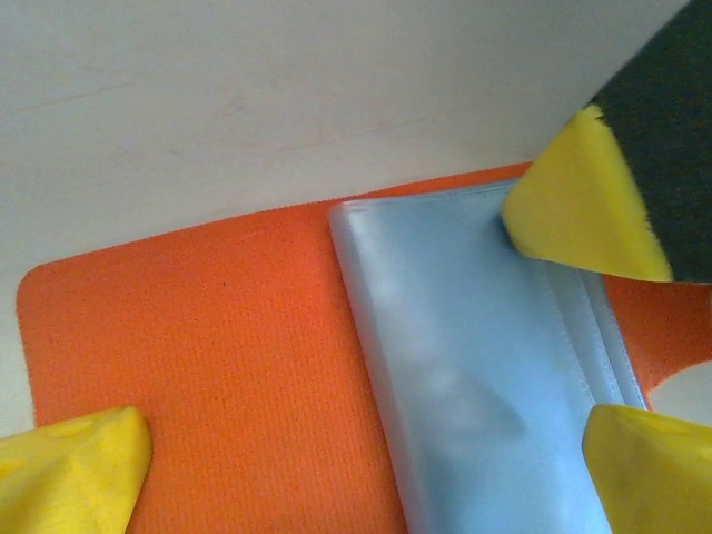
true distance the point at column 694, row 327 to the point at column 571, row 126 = 8 cm
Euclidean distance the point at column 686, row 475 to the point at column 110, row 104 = 14 cm
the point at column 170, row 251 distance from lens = 10 cm
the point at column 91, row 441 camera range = 8 cm
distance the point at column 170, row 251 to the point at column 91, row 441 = 4 cm
